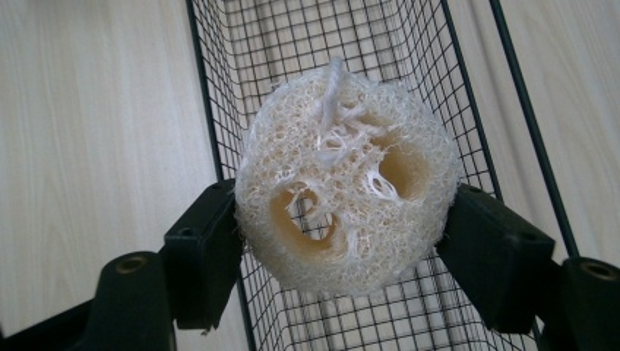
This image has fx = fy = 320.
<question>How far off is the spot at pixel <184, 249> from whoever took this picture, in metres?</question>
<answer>About 0.065 metres.</answer>
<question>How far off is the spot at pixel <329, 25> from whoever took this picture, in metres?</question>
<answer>About 0.265 metres.</answer>
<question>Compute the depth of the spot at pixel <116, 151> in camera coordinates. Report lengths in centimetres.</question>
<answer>About 26.5 centimetres.</answer>
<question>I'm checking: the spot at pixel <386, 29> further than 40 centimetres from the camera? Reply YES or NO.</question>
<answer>NO.</answer>
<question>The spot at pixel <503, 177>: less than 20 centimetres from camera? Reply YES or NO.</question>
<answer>NO.</answer>
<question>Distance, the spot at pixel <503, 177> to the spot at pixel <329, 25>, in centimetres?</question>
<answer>About 18.5 centimetres.</answer>
